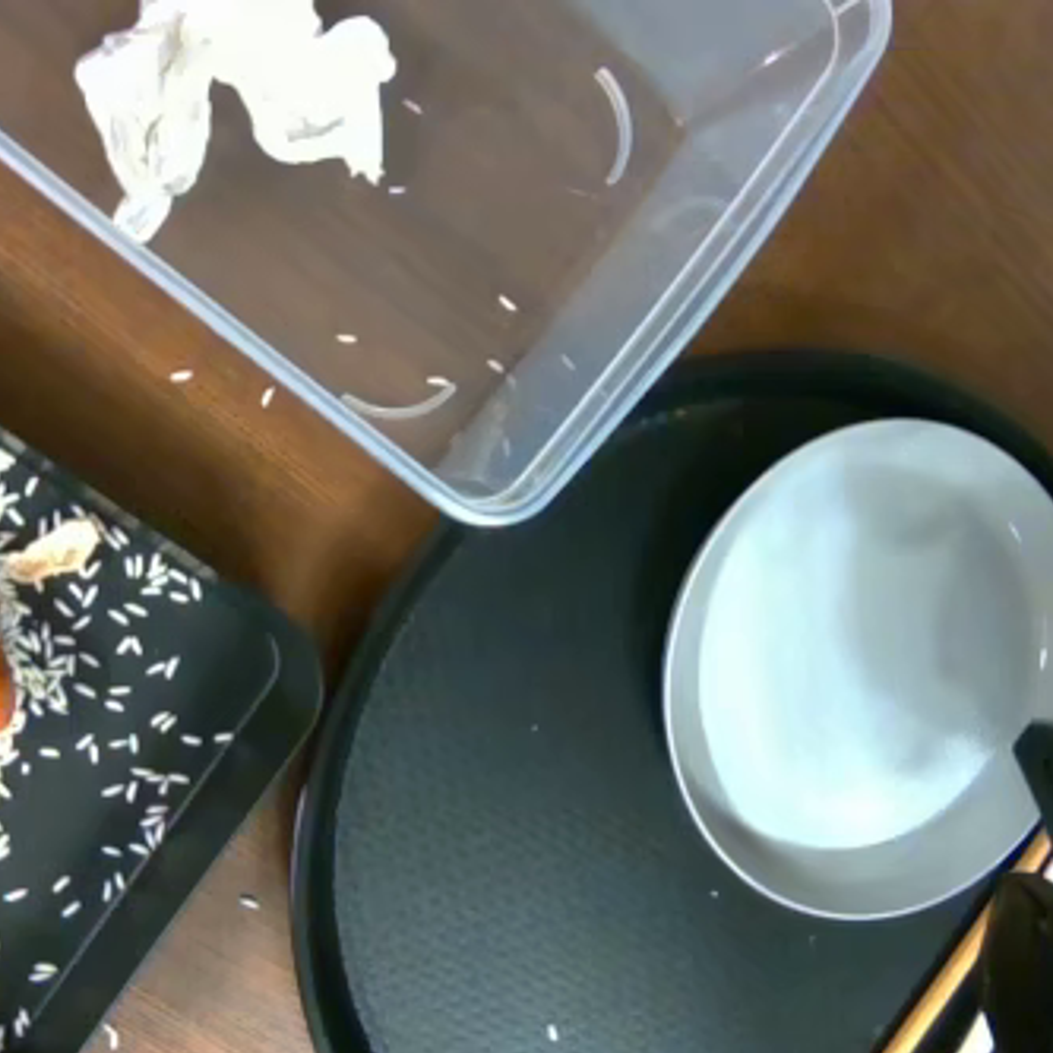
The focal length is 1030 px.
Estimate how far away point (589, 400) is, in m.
0.26
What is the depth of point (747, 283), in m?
0.37
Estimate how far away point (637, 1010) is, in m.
0.38
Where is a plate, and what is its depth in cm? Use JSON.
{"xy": [880, 637], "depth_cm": 39.6}
